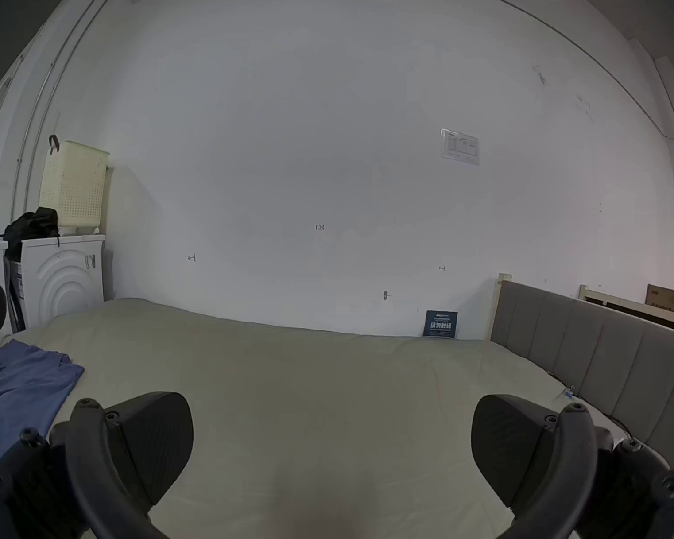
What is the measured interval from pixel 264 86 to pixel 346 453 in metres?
1.492

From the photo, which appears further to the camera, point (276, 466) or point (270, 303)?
point (270, 303)

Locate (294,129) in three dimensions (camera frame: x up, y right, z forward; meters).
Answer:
(0.666, -0.203, 1.070)

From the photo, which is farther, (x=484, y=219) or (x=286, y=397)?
(x=484, y=219)

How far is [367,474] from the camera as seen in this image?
34.7 cm

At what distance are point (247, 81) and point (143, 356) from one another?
1331 mm

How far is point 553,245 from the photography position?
114.5 centimetres

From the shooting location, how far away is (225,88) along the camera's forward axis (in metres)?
1.030

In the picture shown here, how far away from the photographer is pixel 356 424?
1.600ft

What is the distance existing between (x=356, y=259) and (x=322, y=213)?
0.852ft

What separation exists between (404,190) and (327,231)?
412mm

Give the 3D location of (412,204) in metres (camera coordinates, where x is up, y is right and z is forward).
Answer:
(0.302, 0.350, 1.118)

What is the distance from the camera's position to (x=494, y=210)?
1.123 meters

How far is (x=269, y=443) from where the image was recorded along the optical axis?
399mm

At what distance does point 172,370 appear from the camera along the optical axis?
0.570 meters

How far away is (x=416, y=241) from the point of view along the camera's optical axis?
44.72 inches

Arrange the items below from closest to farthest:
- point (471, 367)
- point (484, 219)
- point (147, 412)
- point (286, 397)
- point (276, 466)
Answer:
point (147, 412) → point (276, 466) → point (286, 397) → point (471, 367) → point (484, 219)

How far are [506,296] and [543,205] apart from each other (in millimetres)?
652

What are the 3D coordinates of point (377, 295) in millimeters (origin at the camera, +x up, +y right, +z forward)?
(-120, 191, 1158)

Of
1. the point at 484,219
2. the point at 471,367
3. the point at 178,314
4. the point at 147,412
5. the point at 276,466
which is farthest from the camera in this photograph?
the point at 484,219

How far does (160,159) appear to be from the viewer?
42.01 inches

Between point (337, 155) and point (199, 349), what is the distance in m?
0.983

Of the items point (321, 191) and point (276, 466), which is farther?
point (321, 191)
